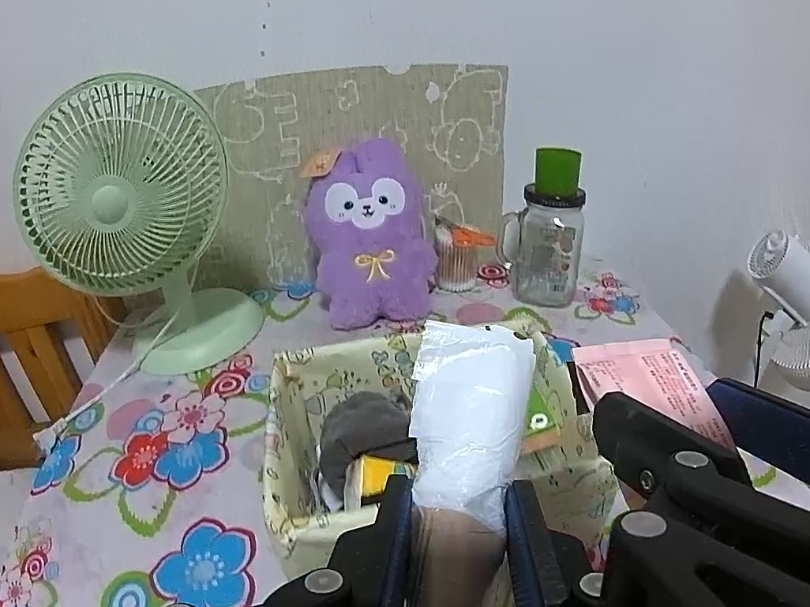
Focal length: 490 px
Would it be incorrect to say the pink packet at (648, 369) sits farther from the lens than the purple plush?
yes

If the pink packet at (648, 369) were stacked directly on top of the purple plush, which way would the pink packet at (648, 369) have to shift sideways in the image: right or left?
left

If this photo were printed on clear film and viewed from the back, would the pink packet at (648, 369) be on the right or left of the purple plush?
left

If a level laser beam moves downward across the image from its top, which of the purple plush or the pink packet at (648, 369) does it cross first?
the purple plush

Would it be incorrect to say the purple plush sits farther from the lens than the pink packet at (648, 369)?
no

